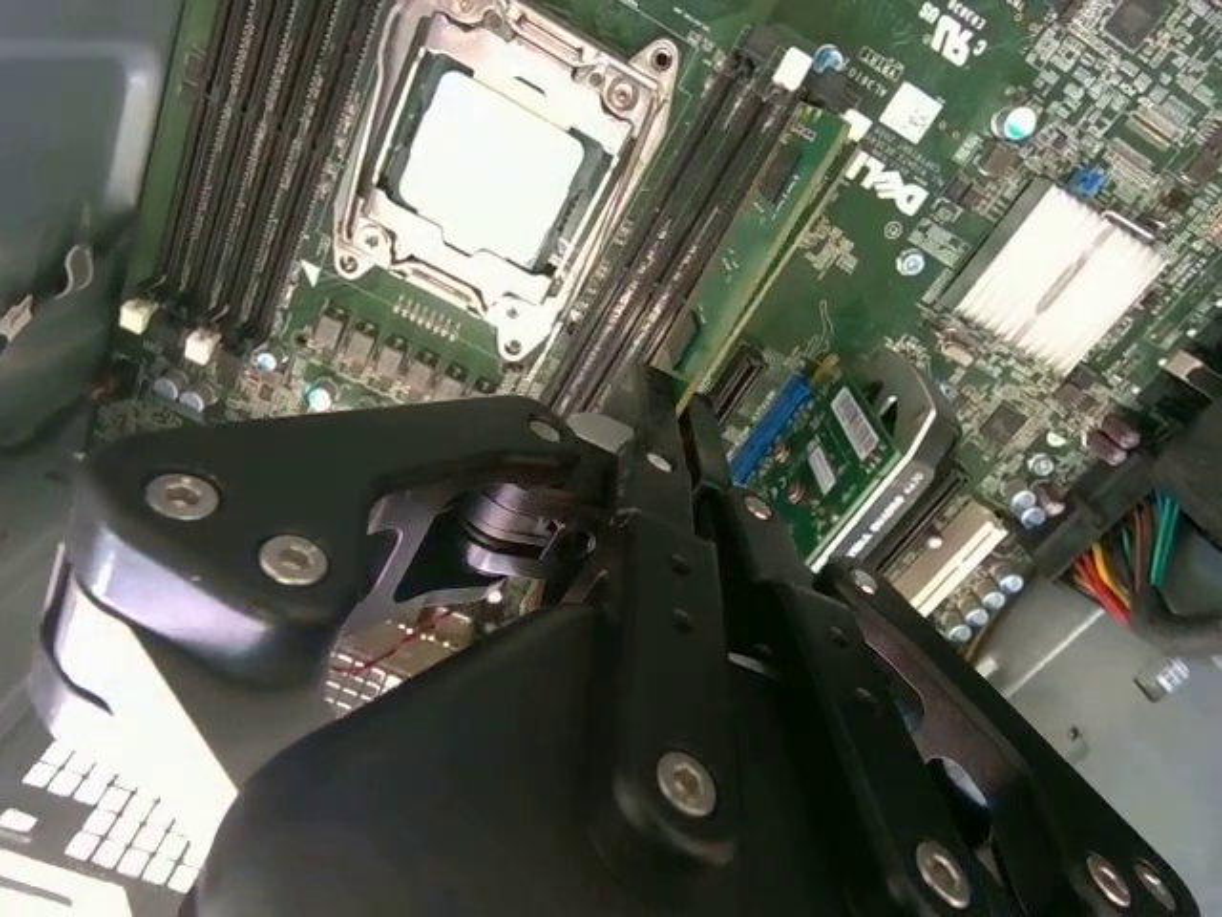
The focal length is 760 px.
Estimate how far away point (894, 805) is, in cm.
7.2
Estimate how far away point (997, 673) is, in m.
0.279
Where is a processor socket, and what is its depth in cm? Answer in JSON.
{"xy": [506, 144], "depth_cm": 20.7}
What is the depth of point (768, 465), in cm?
23.8
